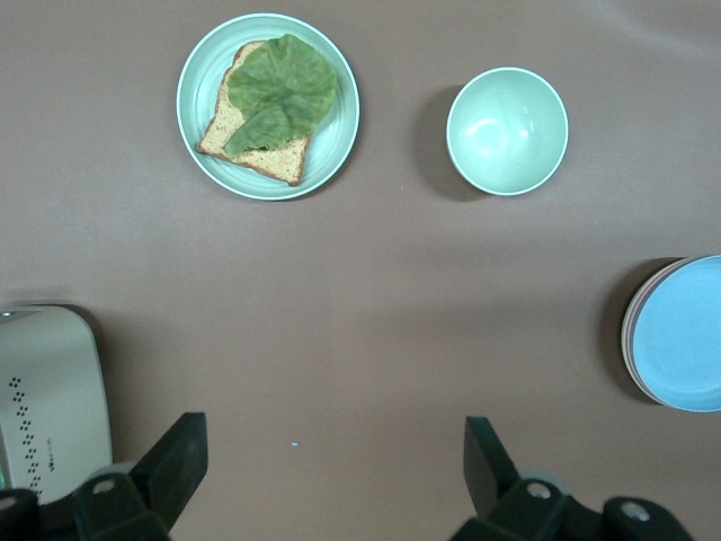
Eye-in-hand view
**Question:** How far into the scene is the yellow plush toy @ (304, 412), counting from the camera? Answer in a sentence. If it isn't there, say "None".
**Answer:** None

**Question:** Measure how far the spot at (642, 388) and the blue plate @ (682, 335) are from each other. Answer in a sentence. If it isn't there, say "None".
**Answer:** The direct distance between the spot at (642, 388) and the blue plate @ (682, 335) works out to 3.4 inches.

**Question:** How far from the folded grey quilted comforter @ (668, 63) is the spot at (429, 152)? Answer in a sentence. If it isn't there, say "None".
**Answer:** None

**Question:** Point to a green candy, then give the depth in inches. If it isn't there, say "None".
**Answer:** None

